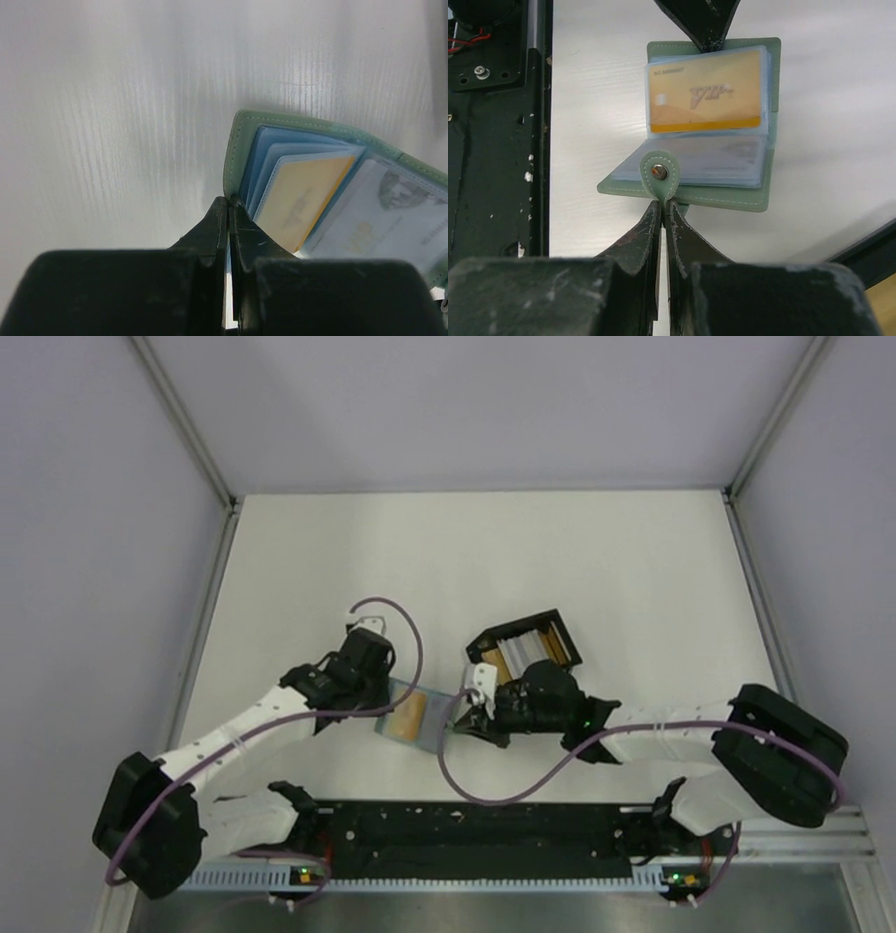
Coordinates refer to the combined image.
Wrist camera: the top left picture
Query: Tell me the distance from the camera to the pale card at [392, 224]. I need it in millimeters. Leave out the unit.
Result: 158
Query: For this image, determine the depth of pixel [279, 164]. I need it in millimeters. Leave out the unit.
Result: 139
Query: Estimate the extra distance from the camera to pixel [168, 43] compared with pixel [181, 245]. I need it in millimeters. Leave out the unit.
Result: 82
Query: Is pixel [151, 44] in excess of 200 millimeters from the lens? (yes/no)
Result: no
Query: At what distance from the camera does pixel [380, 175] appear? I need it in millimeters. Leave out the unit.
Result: 158
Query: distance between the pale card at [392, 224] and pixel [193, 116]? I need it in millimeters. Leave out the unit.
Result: 138
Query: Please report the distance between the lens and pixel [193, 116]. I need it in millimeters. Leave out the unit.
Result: 182
